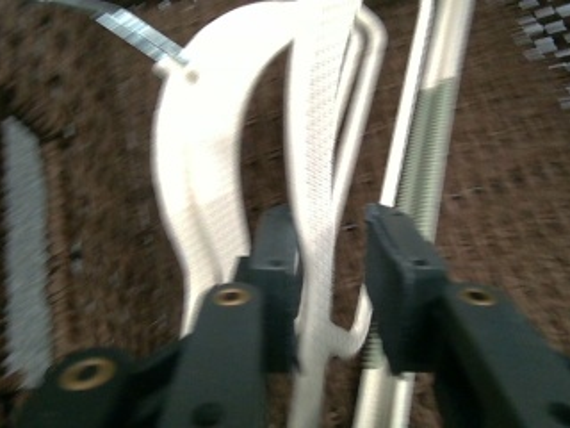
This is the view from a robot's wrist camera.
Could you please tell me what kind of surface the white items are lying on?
A brown, woven-looking surface
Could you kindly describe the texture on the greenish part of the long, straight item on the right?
Fine, closely spaced ridges
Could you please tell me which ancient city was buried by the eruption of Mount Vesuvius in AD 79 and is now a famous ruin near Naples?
Pompeii
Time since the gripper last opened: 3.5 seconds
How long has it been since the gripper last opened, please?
It has been 3.5 seconds since the gripper last opened.
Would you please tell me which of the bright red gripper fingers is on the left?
Neither gripper finger is bright red; both of them are black or very dark.
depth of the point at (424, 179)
Approximately 20cm
